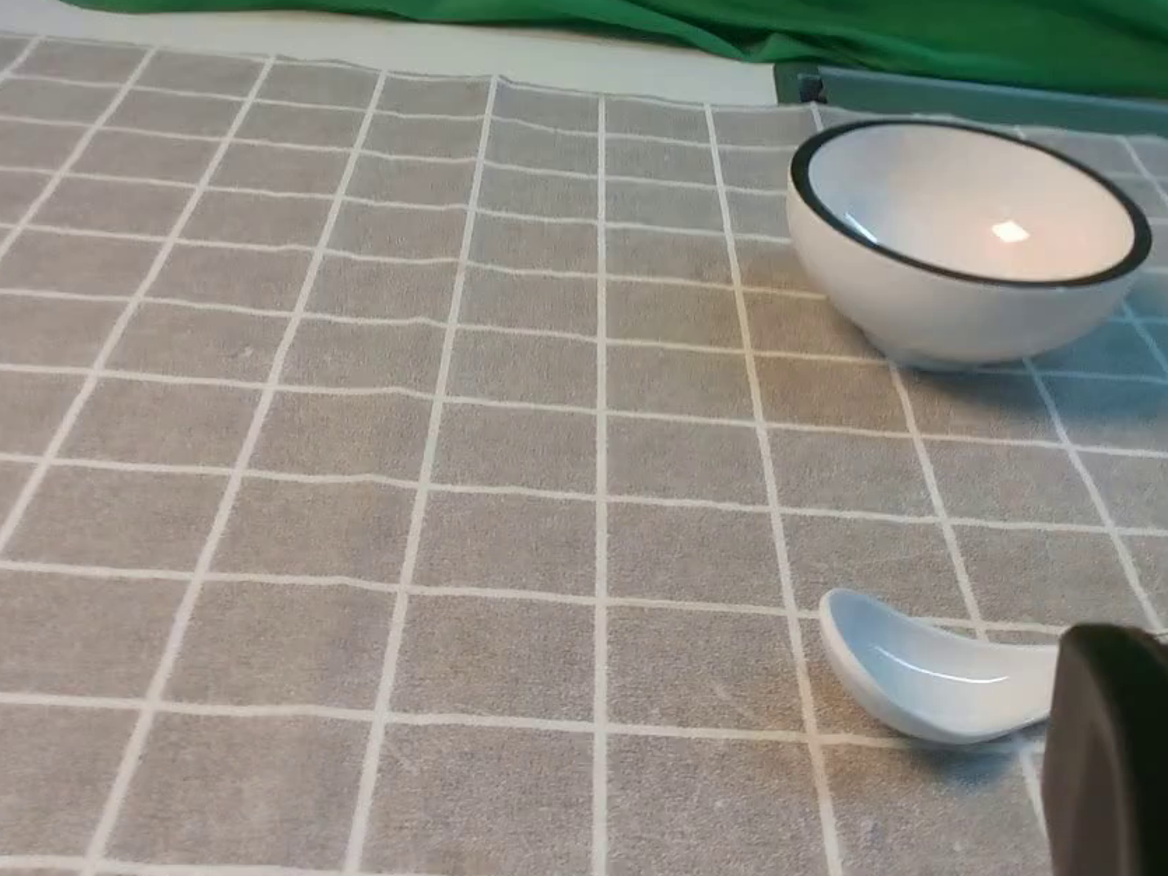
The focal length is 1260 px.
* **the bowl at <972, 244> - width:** 4.3 inches
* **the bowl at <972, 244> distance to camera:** 17.0 inches
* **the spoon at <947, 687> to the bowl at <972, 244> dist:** 7.6 inches
